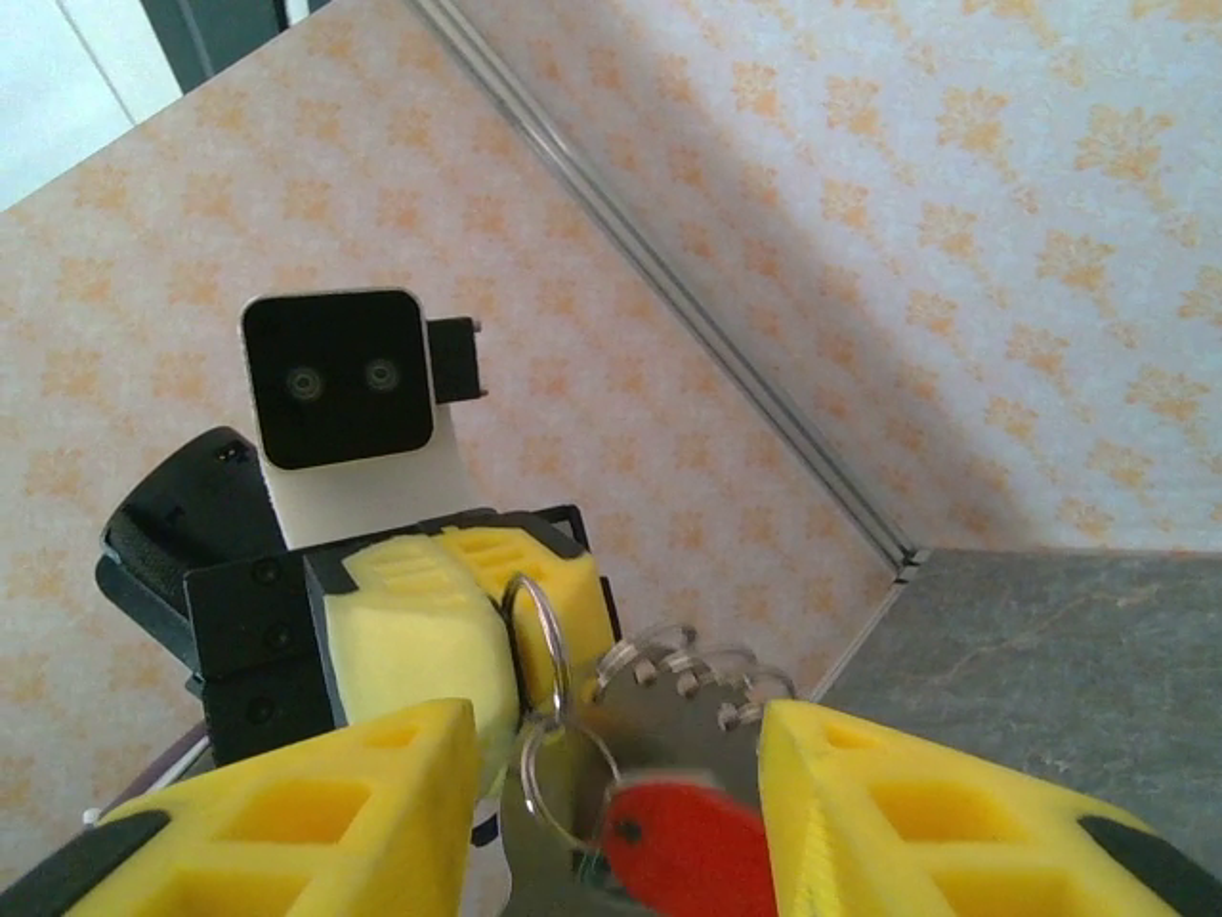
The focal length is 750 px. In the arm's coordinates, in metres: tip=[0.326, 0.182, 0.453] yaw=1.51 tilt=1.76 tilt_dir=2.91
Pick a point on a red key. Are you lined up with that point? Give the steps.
Red key: at (684, 849)
Where the gripper would land if it went straight down: (716, 833)
Gap right in the picture ≈ -0.006 m
Gap up in the picture ≈ 0.003 m
Picture right, in the arm's axes = (cos(yaw), sin(yaw)) = (cos(1.51), sin(1.51)) = (0.061, 0.998)
Picture up, in the arm's axes = (-sin(yaw), cos(yaw)) = (-0.998, 0.061)
Move = gap right × picture right + gap up × picture up = -0.006 × (0.061, 0.998) + 0.003 × (-0.998, 0.061) = (-0.003, -0.006) m
Target = tip + move = (0.326, 0.182) + (-0.003, -0.006) = (0.323, 0.176) m
Length of the move = √((-0.003)² + (-0.006)²) = 0.007 m
Lined up (within 0.02 m)? 0.007 < 0.02, so yes
